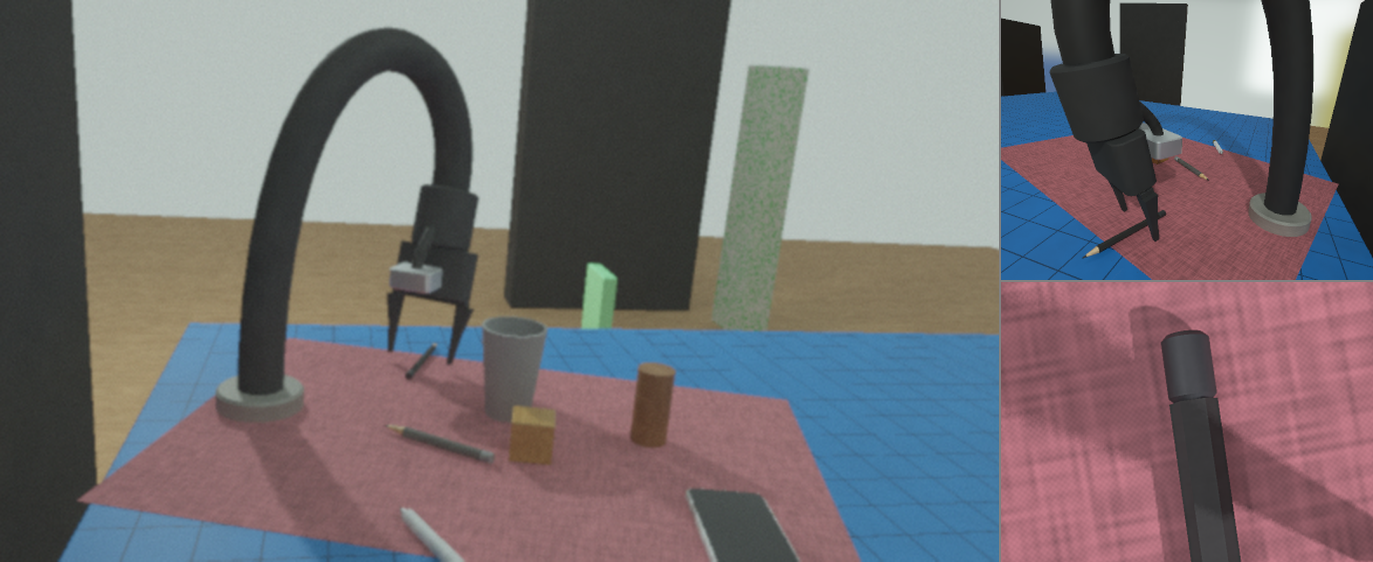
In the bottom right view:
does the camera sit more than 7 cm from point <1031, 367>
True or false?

True.

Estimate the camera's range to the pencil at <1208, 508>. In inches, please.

The pencil at <1208, 508> sits about 3.7 in away.

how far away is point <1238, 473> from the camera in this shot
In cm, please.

Around 10.4 cm.

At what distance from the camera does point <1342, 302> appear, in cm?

10.4 cm, roughly.

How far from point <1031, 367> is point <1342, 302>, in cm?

Just about 6.3 cm.

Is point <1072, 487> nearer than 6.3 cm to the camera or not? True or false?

False.

